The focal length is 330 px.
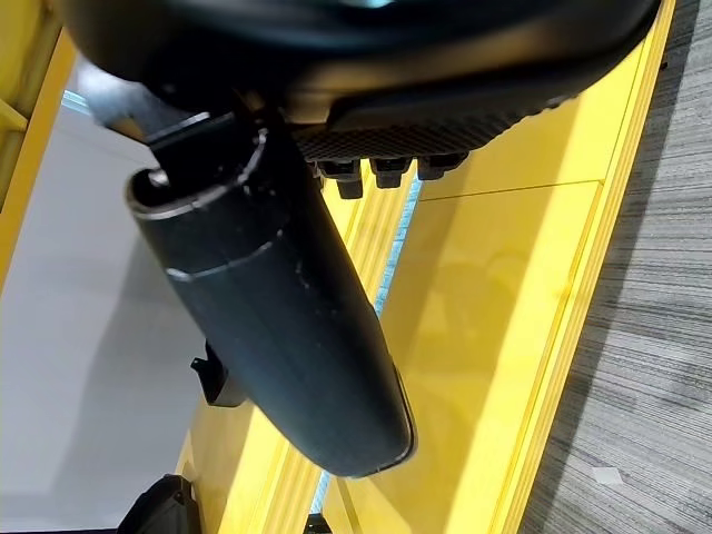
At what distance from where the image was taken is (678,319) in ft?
1.731

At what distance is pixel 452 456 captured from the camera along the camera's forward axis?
0.551m

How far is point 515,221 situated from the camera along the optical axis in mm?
589

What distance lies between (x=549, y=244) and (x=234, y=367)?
1.841 ft

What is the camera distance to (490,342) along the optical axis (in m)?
0.558

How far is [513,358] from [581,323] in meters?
0.105

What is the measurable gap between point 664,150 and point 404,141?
799 mm

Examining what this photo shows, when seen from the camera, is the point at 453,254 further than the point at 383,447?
Yes

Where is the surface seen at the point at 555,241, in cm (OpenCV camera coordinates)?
(30.4, -5.4, 51.4)

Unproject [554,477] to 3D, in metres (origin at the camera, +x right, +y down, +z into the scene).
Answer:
(0.359, 0.363, 0.609)

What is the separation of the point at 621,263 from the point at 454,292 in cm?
30.0

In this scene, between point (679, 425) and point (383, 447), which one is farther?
point (679, 425)

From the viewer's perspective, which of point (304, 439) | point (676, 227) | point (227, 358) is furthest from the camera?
point (676, 227)

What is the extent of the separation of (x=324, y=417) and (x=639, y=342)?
686 millimetres

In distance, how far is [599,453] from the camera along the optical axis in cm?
56.4

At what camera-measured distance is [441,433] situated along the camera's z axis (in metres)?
0.586

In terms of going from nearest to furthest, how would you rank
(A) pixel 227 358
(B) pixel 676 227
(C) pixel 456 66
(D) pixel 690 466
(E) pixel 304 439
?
(C) pixel 456 66, (A) pixel 227 358, (E) pixel 304 439, (D) pixel 690 466, (B) pixel 676 227

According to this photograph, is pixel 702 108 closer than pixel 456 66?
No

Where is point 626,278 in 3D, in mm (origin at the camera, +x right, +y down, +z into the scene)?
(484, 3, 603)

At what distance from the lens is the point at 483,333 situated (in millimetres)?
574

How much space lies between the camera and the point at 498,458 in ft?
1.588

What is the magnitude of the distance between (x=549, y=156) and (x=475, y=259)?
210 millimetres

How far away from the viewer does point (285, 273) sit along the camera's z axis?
6.1cm
